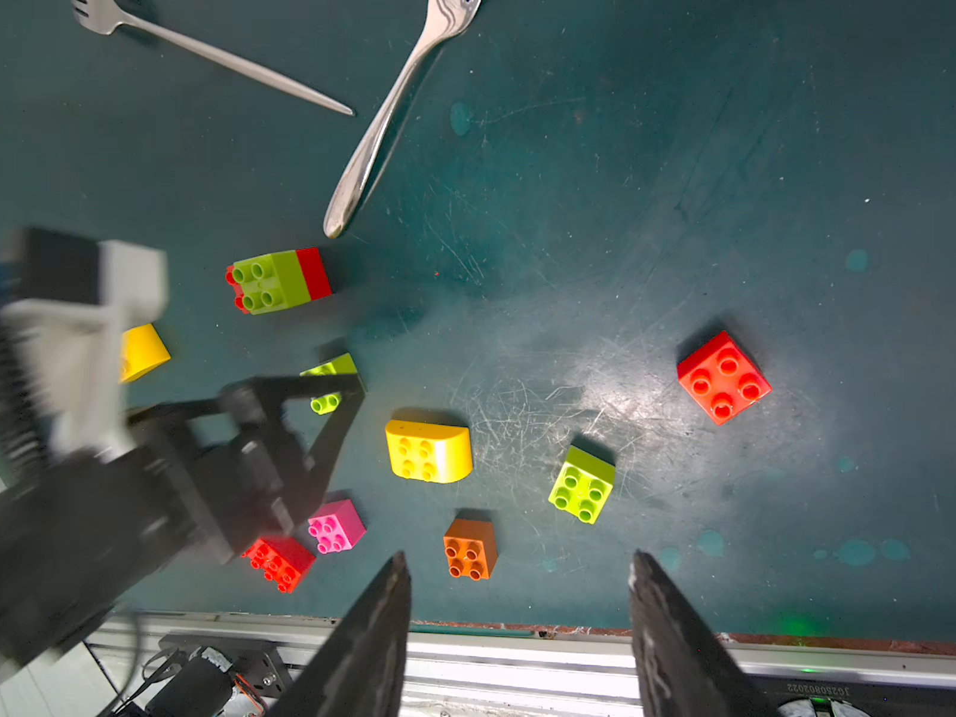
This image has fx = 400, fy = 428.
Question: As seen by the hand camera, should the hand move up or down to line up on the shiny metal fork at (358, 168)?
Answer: up

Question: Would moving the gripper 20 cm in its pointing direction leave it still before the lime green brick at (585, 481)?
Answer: no

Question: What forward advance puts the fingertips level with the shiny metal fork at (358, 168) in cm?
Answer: 20.1

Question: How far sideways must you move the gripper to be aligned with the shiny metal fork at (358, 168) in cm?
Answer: left 9.3

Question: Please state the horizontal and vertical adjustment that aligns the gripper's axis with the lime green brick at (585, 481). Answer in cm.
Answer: right 4.5 and down 8.5

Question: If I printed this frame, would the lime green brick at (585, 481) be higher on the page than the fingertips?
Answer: yes

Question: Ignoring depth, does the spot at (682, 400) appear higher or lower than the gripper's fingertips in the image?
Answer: higher

